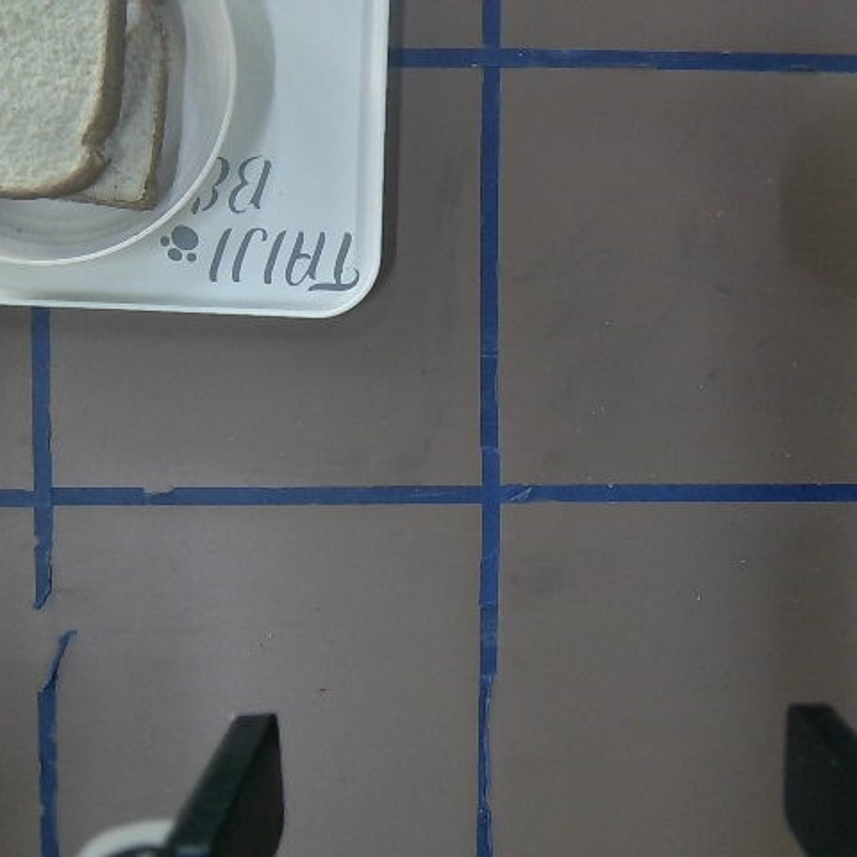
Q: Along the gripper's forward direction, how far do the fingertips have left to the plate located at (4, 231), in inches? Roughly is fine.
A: 12 inches
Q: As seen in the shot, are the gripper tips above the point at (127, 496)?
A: No
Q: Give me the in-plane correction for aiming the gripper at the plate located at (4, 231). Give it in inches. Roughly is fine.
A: Left: 10 inches, then up: 5 inches
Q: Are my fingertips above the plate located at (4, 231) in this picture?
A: No
